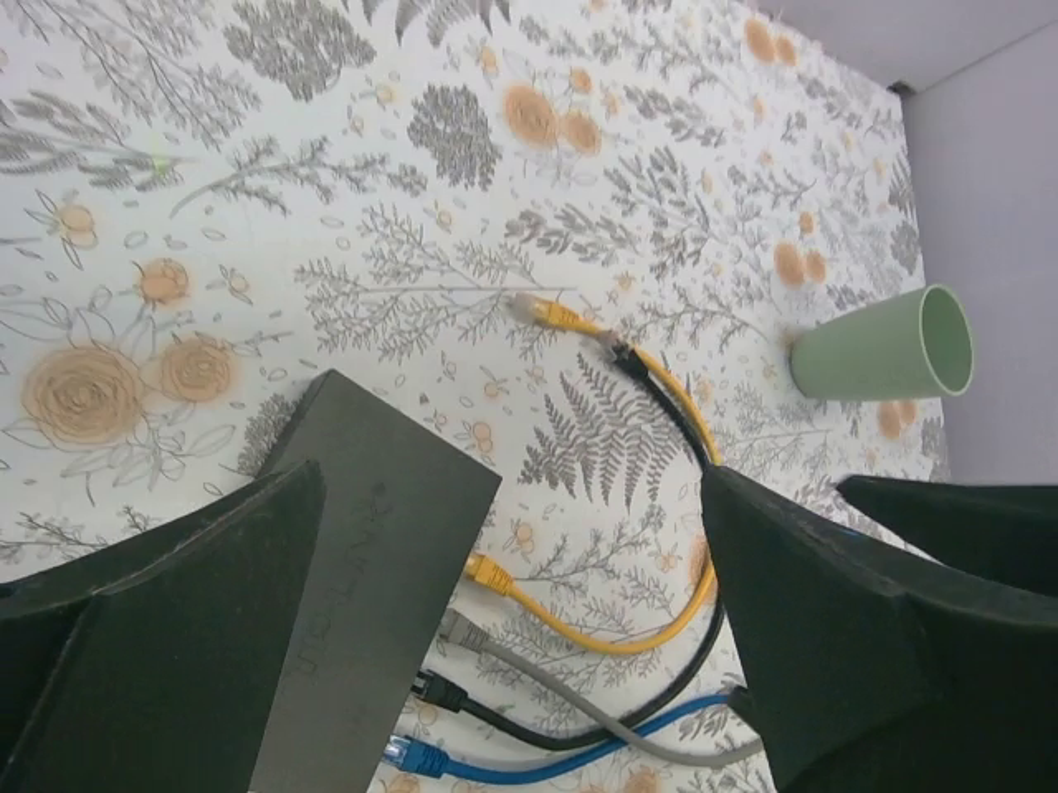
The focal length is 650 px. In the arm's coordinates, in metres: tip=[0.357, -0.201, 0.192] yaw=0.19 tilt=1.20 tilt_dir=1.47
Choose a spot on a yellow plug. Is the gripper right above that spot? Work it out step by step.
Yellow plug: at (483, 570)
Where the gripper would land: (288, 513)
Offset right in the picture ≈ 0.091 m
Offset up in the picture ≈ -0.026 m
Picture right, in the arm's axes = (cos(yaw), sin(yaw)) = (cos(0.19), sin(0.19)) = (0.982, 0.189)
Picture up, in the arm's axes = (-sin(yaw), cos(yaw)) = (-0.189, 0.982)
Move = offset right × picture right + offset up × picture up = 0.091 × (0.982, 0.189) + (-0.026) × (-0.189, 0.982) = (0.094, -0.008) m
New position = tip + move = (0.357, -0.201) + (0.094, -0.008) = (0.451, -0.209) m
Length of the move = √(0.094² + (-0.008)²) = 0.094 m
Lined up (within 0.02 m)? 0.094 ≥ 0.02, so no
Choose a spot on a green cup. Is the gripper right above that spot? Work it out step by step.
Green cup: at (901, 347)
Where the gripper would land: (288, 513)
Offset right in the picture ≈ 0.363 m
Offset up in the picture ≈ 0.117 m
Picture right, in the arm's axes = (cos(yaw), sin(yaw)) = (cos(0.19), sin(0.19)) = (0.982, 0.189)
Picture up, in the arm's axes = (-sin(yaw), cos(yaw)) = (-0.189, 0.982)
Move = offset right × picture right + offset up × picture up = 0.363 × (0.982, 0.189) + 0.117 × (-0.189, 0.982) = (0.334, 0.184) m
New position = tip + move = (0.357, -0.201) + (0.334, 0.184) = (0.691, -0.017) m
Length of the move = √(0.334² + 0.184²) = 0.381 m
Lined up (within 0.02 m)? 0.381 ≥ 0.02, so no
